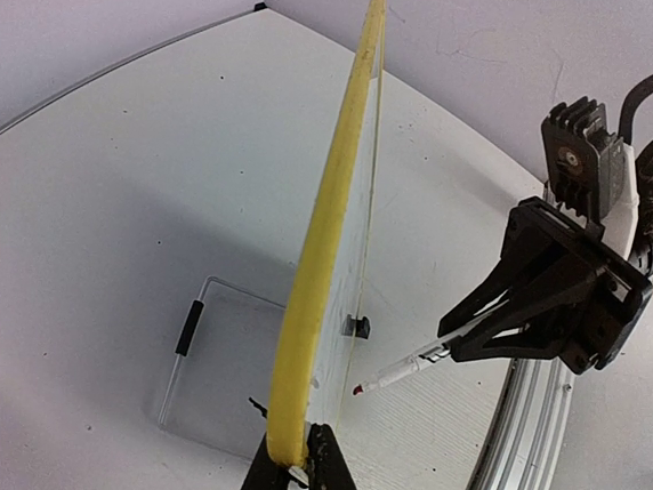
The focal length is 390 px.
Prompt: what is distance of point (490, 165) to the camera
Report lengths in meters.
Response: I'd say 0.667 m.

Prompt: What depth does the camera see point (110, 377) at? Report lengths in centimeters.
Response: 29.3 cm.

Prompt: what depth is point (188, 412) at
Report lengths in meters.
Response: Somewhere near 0.303 m.

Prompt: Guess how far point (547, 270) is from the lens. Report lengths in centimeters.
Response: The depth is 17.8 cm.

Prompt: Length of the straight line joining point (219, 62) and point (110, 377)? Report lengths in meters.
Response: Best guess: 0.513 m.

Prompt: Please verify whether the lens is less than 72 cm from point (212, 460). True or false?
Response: True.

